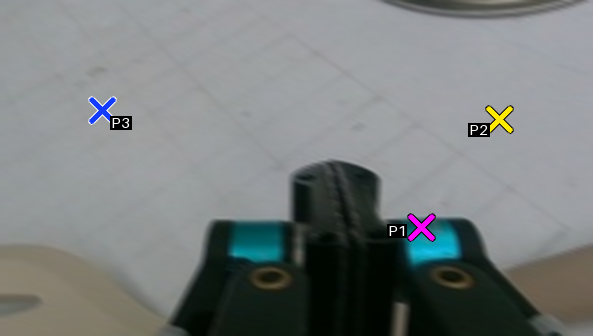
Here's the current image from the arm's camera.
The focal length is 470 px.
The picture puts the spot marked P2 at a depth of 16.5 centimetres.
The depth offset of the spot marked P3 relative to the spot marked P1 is 12.1 centimetres.
